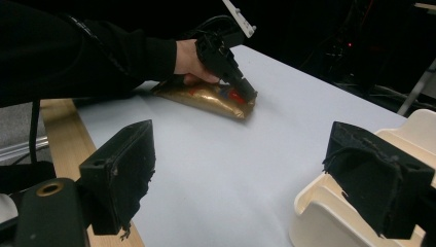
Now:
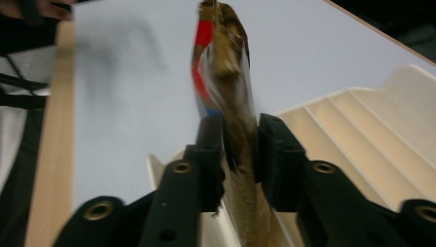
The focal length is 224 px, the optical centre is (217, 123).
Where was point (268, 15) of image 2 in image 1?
[261, 79]
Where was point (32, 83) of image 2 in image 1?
out of view
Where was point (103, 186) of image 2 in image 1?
out of view
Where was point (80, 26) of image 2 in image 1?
hidden
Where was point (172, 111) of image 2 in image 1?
[227, 167]
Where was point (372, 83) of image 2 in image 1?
[368, 127]
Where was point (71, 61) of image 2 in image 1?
[72, 127]
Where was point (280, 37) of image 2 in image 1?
[281, 96]
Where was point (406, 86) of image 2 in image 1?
[423, 124]
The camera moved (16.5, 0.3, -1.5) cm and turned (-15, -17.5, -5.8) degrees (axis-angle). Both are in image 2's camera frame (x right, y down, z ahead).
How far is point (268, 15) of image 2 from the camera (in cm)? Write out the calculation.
Match in image 1: (261, 79)
Lens distortion: small
With the camera's turn undone = (261, 79) rotated by (15, 17.5, 5.8) degrees = (357, 12)
Parallax in x = 357 − 268 = 89 px
Pixels from centre = 357 − 217 = 140 px
Depth = (focal length × move right − pixels from centre × move ahead) ÷ parallax = (224 × 16.5 − 140 × (-1.5)) ÷ 89 = (3696 − (-210)) ÷ 89 = 3906 ÷ 89 = 43.9 cm
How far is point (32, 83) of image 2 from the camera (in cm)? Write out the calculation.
Match in image 1: out of view, so can't triangulate
Depth by eye ≈ 124.7 cm
